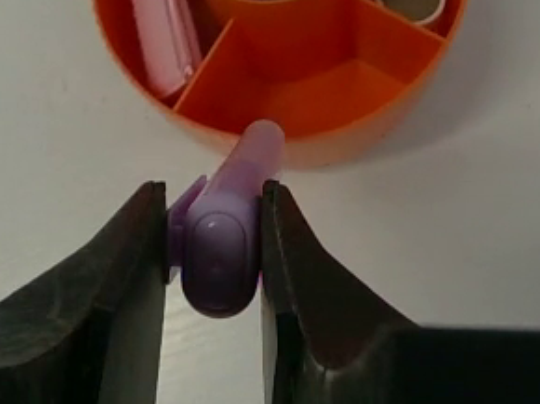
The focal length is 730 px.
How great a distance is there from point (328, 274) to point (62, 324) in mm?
35

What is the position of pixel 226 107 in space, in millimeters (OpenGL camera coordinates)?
(-18, 40, -301)

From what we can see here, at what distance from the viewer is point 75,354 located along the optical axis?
0.133ft

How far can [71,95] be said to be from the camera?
37.0 centimetres

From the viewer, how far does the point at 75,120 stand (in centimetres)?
36.8

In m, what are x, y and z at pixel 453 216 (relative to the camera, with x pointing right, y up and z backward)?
(0.085, -0.006, -0.346)

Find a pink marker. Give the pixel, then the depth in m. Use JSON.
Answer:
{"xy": [159, 2], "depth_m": 0.279}

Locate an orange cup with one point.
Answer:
[375, 114]

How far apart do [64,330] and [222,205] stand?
0.055m

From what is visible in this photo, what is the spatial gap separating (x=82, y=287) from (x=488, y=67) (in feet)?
0.987

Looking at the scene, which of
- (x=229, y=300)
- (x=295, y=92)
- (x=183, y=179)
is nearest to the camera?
(x=229, y=300)

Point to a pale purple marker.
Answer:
(248, 161)

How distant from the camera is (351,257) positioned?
347mm

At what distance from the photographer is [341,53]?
1.029 feet

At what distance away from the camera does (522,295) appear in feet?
1.112

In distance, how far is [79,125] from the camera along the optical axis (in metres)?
0.368

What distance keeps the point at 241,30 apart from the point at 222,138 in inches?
1.68

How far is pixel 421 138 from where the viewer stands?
1.152 feet

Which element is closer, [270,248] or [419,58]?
[270,248]
